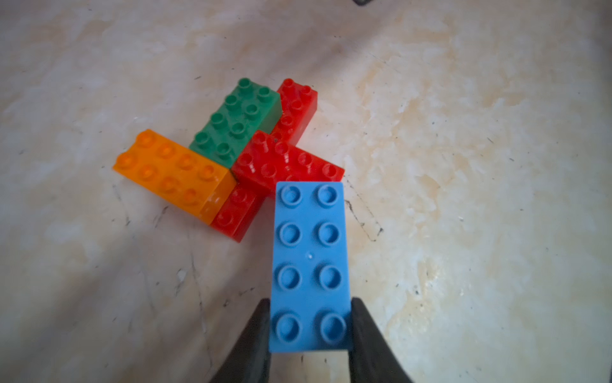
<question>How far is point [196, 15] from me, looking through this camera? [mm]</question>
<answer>The depth is 242 mm.</answer>
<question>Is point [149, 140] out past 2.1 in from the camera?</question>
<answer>yep</answer>
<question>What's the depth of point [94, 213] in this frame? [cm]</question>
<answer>It's roughly 15.6 cm from the lens.</answer>
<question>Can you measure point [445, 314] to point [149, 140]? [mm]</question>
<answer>About 211 mm apart.</answer>
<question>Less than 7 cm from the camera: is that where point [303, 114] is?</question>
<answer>nope</answer>
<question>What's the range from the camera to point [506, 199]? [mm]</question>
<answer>Somewhere near 166 mm.</answer>
